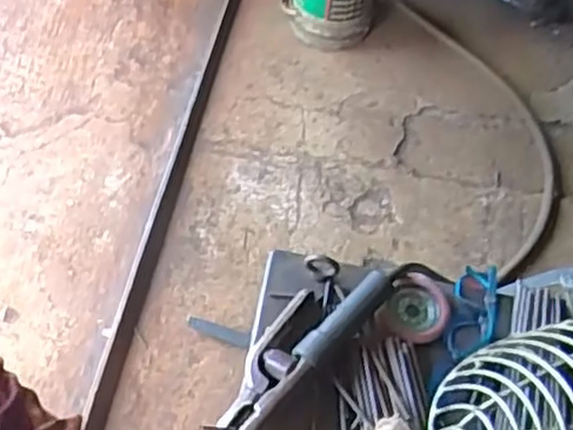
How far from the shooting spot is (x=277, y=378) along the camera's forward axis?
29.37 inches

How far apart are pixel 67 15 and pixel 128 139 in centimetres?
45.1

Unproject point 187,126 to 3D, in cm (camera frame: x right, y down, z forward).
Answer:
(-21.4, -19.1, 161.1)

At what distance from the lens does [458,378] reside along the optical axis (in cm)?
75.4

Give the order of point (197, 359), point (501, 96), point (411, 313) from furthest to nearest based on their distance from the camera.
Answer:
1. point (501, 96)
2. point (197, 359)
3. point (411, 313)

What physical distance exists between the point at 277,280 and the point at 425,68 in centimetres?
103.4

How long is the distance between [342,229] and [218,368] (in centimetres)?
38.1

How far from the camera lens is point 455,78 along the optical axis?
5.650ft

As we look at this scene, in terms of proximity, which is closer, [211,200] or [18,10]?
[211,200]

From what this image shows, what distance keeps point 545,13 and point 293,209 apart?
2.528 ft

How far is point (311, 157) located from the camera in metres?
1.588

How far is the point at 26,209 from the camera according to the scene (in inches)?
60.79

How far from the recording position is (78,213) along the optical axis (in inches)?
59.70

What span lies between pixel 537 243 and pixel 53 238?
95.7 centimetres

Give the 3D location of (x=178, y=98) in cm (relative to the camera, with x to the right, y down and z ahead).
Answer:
(-23.9, -25.7, 164.2)

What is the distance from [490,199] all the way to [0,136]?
1.078 meters

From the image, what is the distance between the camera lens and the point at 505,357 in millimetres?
762

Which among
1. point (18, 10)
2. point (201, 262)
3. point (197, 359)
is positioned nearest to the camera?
point (197, 359)

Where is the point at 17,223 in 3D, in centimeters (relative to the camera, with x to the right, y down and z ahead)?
(-55.6, 1.7, 151.9)

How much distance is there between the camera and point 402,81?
169.5cm

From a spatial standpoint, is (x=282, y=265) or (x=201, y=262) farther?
(x=201, y=262)

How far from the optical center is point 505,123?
1662mm

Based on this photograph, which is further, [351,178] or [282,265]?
[351,178]
